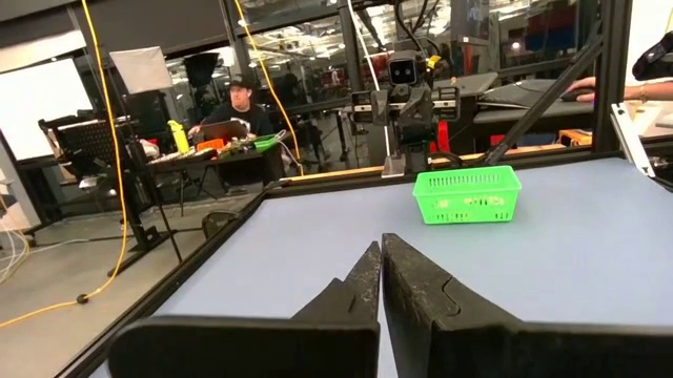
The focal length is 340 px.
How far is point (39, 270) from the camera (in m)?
3.011
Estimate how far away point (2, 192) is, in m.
3.792
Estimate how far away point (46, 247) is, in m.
3.584
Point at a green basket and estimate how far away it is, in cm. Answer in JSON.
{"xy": [464, 195], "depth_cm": 49.9}
